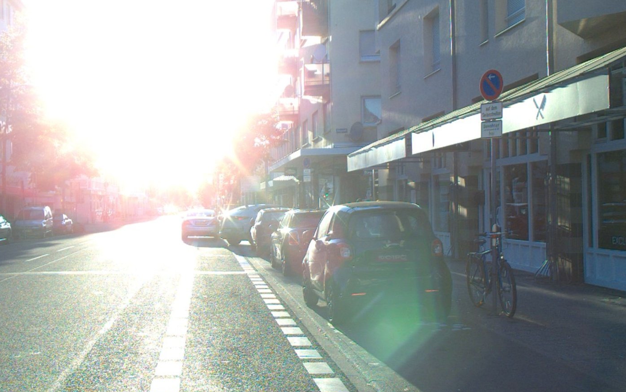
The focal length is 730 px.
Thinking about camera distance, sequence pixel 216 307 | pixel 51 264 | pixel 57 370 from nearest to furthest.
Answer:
pixel 57 370 < pixel 216 307 < pixel 51 264

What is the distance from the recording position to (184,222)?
33.9m

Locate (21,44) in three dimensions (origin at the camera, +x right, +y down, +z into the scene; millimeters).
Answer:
(-14549, -7199, 35758)

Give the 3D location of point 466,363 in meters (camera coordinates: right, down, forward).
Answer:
(1.51, 1.57, 7.23)

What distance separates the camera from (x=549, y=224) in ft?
43.9

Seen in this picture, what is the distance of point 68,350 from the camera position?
800 cm

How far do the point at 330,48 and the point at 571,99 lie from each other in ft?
86.6

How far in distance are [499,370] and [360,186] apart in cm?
3361

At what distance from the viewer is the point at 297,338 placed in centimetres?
876

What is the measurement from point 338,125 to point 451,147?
18774 millimetres

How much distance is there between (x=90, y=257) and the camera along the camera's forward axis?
71.2 ft

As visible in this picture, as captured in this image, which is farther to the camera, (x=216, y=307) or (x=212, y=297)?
(x=212, y=297)

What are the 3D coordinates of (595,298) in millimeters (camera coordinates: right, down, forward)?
(4391, 1515, 11516)

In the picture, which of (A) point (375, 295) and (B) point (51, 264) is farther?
(B) point (51, 264)

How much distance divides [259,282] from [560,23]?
24.3ft

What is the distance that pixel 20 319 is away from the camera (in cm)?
995

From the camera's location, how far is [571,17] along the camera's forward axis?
36.8 ft

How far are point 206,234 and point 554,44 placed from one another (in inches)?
912

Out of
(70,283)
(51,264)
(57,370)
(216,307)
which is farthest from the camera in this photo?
(51,264)

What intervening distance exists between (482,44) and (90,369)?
12.7 metres

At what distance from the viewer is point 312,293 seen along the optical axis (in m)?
11.3

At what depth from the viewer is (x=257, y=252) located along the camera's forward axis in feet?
80.7

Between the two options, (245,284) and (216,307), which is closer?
(216,307)
